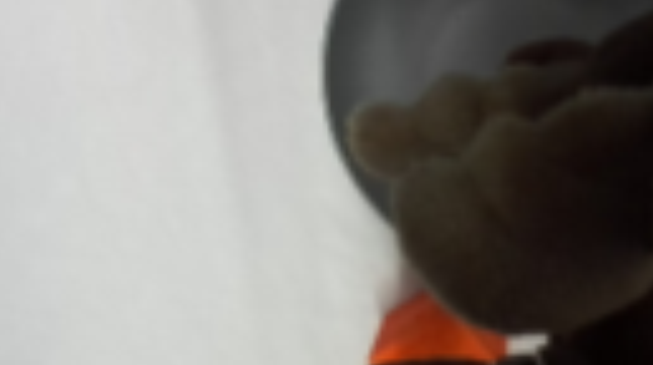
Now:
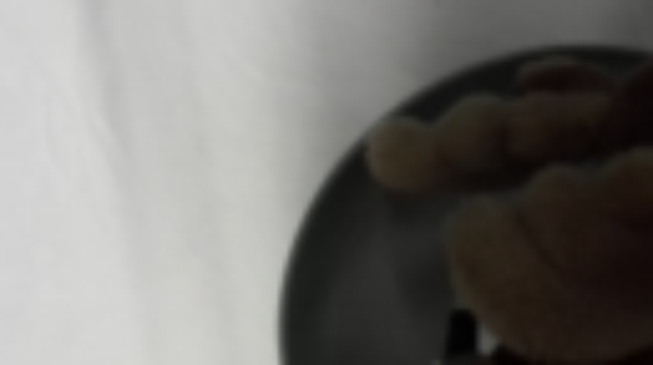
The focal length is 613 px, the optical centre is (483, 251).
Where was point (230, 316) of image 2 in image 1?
[298, 97]
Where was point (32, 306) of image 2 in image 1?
[153, 81]
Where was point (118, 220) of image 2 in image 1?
[217, 16]
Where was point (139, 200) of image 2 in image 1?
[232, 0]
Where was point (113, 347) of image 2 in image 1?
[212, 116]
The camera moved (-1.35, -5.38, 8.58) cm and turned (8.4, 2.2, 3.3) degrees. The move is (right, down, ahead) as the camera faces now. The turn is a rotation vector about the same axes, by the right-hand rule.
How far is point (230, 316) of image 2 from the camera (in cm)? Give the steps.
In image 1: (298, 97)
Lens distortion: small
With the camera's turn undone = (298, 97) rotated by (-8.4, -2.2, -3.3) degrees = (271, 200)
Disparity in y = 200 - 316 = -116 px
Pixels from centre = 200 - 251 = -51 px
Depth = (focal length * move down - pixels from centre * move ahead) / disparity = (613 * (-5.38) - (-51) * 8.58) / (-116) = (-3297.94 - (-437.58)) / (-116) = -2860.36 / (-116) = 24.7 cm
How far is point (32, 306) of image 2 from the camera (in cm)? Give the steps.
In image 1: (153, 81)
Lens distortion: small
With the camera's turn undone = (153, 81) rotated by (-8.4, -2.2, -3.3) degrees = (125, 192)
Disparity in y = 192 - 306 = -114 px
Pixels from centre = 192 - 251 = -59 px
Depth = (focal length * move down - pixels from centre * move ahead) / disparity = (613 * (-5.38) - (-59) * 8.58) / (-114) = (-3297.94 - (-506.22)) / (-114) = -2791.72 / (-114) = 24.5 cm
